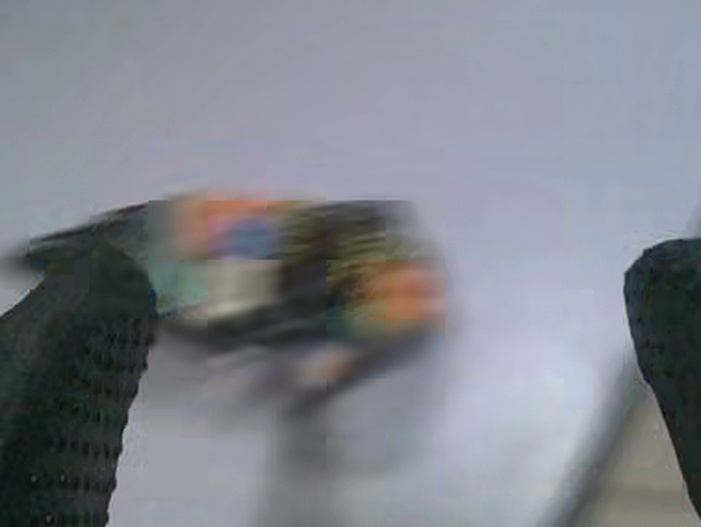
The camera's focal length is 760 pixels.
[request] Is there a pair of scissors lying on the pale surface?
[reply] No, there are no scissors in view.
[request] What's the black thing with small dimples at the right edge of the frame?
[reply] It looks like one of the gripper's fingers.
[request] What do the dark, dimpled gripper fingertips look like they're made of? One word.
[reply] Rubber
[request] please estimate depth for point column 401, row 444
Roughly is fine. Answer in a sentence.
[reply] It's about 0.17 meters away.
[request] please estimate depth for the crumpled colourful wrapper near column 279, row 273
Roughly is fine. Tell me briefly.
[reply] 0.18 meters from the camera.
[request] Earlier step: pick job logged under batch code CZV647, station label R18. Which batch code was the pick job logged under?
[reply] The pick job was logged under batch code CZV647.
